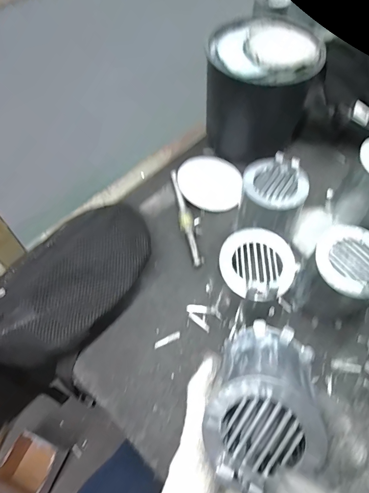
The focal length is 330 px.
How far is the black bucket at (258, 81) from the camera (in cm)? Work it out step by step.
Edges: (267, 15), (267, 157)
Physical size ≈ 24.8 cm
Size in the image = 157 − 15 = 142 px
Distance = focal length × physical size / size in the image = 330 × 24.8 / 142 = 57.6 cm
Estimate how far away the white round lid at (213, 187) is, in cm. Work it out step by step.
Edges: (177, 182), (242, 182)
Physical size ≈ 11.7 cm
Size in the image = 242 − 177 = 65 px
Distance = focal length × physical size / size in the image = 330 × 11.7 / 65 = 59.4 cm
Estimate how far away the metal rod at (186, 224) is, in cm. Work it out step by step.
Edges: (176, 170), (193, 264)
Physical size ≈ 15.6 cm
Size in the image = √((193 − 176)² + (264 − 170)²) = 96 px
Distance = focal length × physical size / size in the image = 330 × 15.6 / 96 = 53.6 cm
